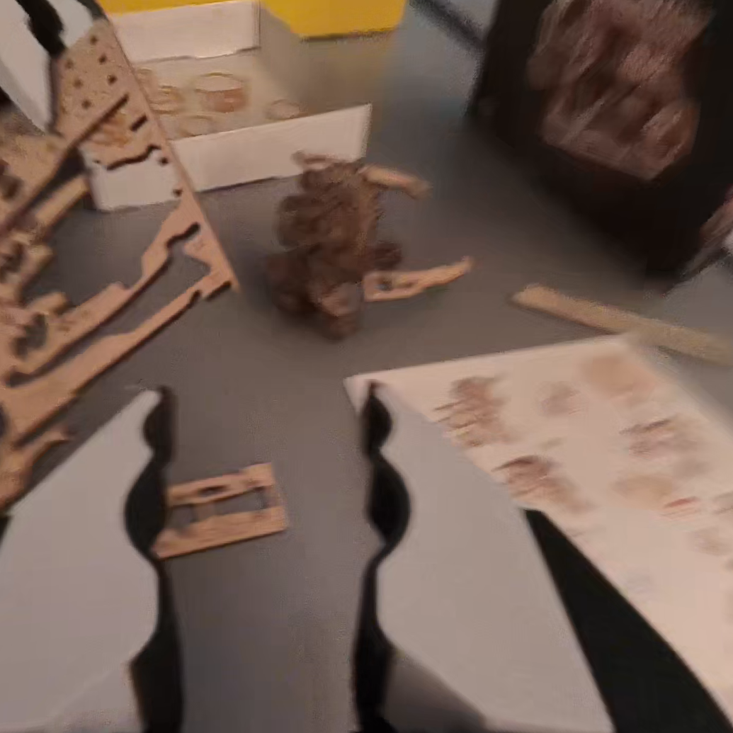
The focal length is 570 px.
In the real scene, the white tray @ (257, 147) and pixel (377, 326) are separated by 14.0 cm, point to point.
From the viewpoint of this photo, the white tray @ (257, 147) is 34.5 cm away.
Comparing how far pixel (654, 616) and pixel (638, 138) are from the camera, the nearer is pixel (654, 616).
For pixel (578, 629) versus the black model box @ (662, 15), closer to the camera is pixel (578, 629).
